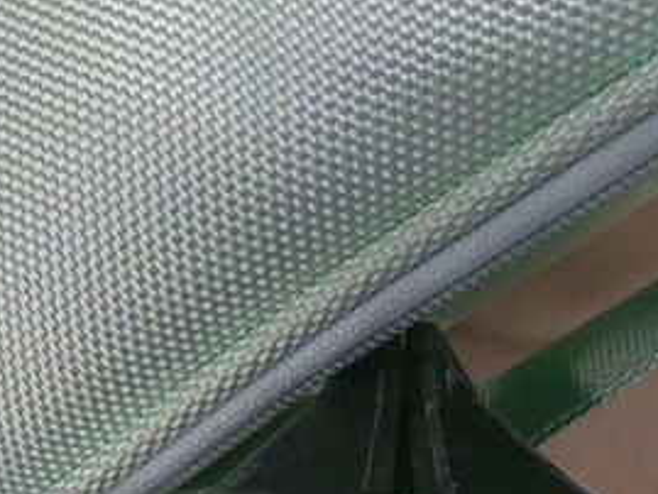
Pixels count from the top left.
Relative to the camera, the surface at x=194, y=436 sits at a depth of 11.5 cm.
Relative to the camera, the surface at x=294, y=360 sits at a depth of 11.0 cm.
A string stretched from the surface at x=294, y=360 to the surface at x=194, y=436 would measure 1.6 cm.
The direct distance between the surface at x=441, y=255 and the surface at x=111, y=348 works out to 4.4 cm.
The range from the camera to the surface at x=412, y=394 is 11.0 cm.
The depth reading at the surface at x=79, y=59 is 12.4 cm.
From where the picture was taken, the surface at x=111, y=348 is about 12.1 cm away.
